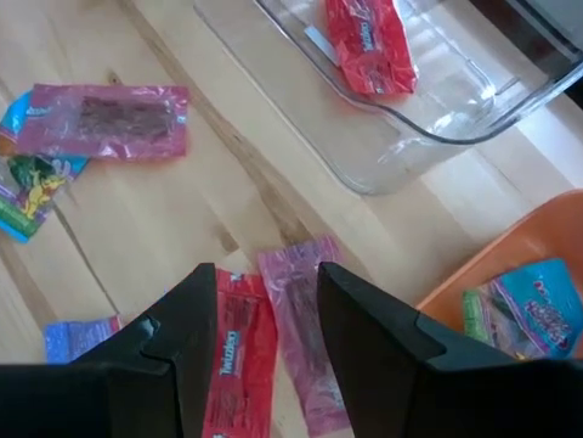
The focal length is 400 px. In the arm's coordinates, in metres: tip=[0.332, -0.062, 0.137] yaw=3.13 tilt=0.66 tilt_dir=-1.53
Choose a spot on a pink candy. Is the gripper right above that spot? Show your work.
Pink candy: at (301, 321)
Going straight down, the gripper lands at: (265, 316)
Gap right in the picture ≈ 0.022 m
Gap up in the picture ≈ -0.003 m
Picture right, in the arm's axes = (cos(yaw), sin(yaw)) = (cos(3.13), sin(3.13)) = (-1.000, 0.012)
Picture up, in the arm's axes = (-sin(yaw), cos(yaw)) = (-0.012, -1.000)
Move = gap right × picture right + gap up × picture up = 0.022 × (-1.000, 0.012) + (-0.003) × (-0.012, -1.000) = (-0.022, 0.003) m
Goal = tip + move = (0.332, -0.062) + (-0.022, 0.003) = (0.310, -0.059) m
Distance to move = √((-0.022)² + 0.003²) = 0.022 m
Lined up (within 0.02 m)? 0.022 ≥ 0.02, so no
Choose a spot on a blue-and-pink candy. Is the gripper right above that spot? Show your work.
Blue-and-pink candy: at (533, 305)
Going straight down, the gripper lands at: (265, 316)
Gap right in the picture ≈ 0.165 m
Gap up in the picture ≈ 0.007 m
Picture right, in the arm's axes = (cos(yaw), sin(yaw)) = (cos(3.13), sin(3.13)) = (-1.000, 0.012)
Picture up, in the arm's axes = (-sin(yaw), cos(yaw)) = (-0.012, -1.000)
Move = gap right × picture right + gap up × picture up = 0.165 × (-1.000, 0.012) + 0.007 × (-0.012, -1.000) = (-0.165, -0.005) m
Goal = tip + move = (0.332, -0.062) + (-0.165, -0.005) = (0.167, -0.067) m
Distance to move = √((-0.165)² + (-0.005)²) = 0.165 m
Lined up (within 0.02 m)? 0.165 ≥ 0.02, so no
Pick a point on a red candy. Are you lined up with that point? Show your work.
Red candy: at (239, 354)
Going straight down, the gripper lands at: (265, 316)
Gap right in the picture ≈ -0.016 m
Gap up in the picture ≈ -0.022 m
Picture right, in the arm's axes = (cos(yaw), sin(yaw)) = (cos(3.13), sin(3.13)) = (-1.000, 0.012)
Picture up, in the arm's axes = (-sin(yaw), cos(yaw)) = (-0.012, -1.000)
Move = gap right × picture right + gap up × picture up = -0.016 × (-1.000, 0.012) + (-0.022) × (-0.012, -1.000) = (0.016, 0.022) m
Goal = tip + move = (0.332, -0.062) + (0.016, 0.022) = (0.348, -0.040) m
Distance to move = √(0.016² + 0.022²) = 0.027 m
Lined up (within 0.02 m)? 0.027 ≥ 0.02, so no
